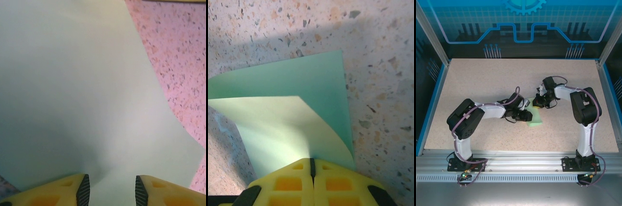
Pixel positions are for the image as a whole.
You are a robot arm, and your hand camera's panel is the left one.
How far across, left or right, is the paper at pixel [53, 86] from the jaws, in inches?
1.0 in left.
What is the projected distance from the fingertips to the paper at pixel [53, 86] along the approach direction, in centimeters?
~0.8 cm.
